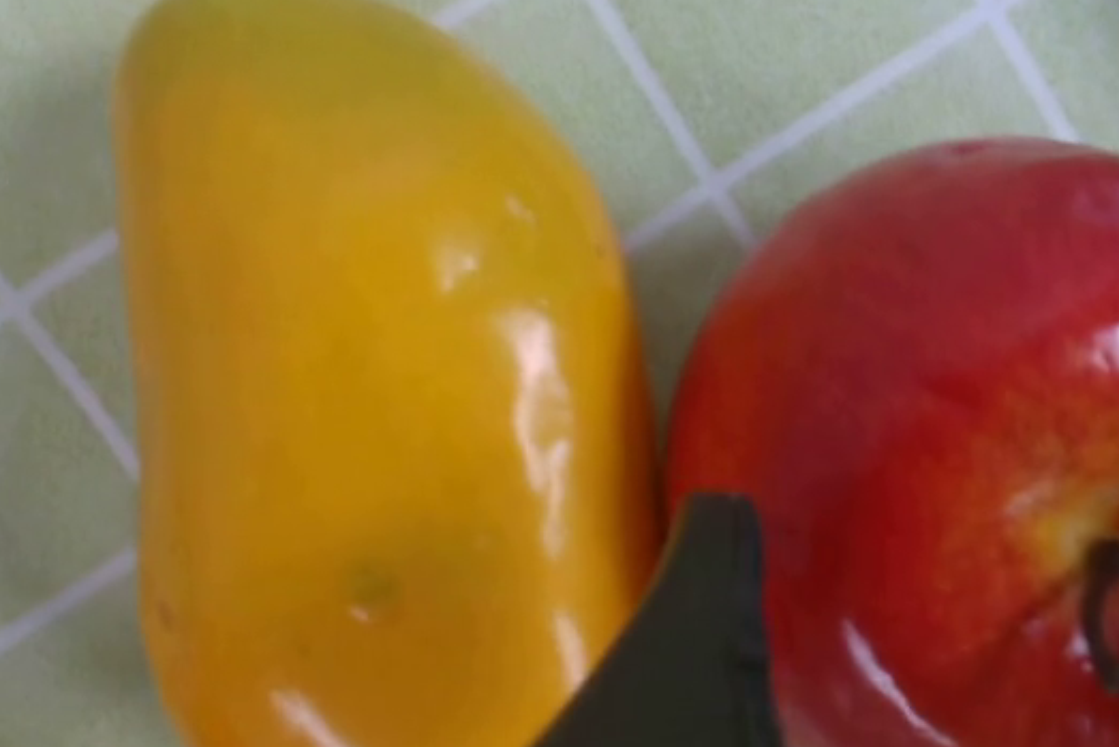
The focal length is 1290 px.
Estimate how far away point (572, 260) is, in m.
0.15
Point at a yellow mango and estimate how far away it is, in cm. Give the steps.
Position in the image: (354, 390)
Edges: (140, 410), (644, 383)
Size in pixels = √((644 − 140)² + (410 − 383)²) = 505 px
True size ≈ 5.9 cm
Depth = focal length × true size ÷ size in pixels = 1290 × 5.9 ÷ 505 = 15.1 cm
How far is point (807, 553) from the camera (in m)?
0.13
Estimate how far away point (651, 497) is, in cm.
16.3
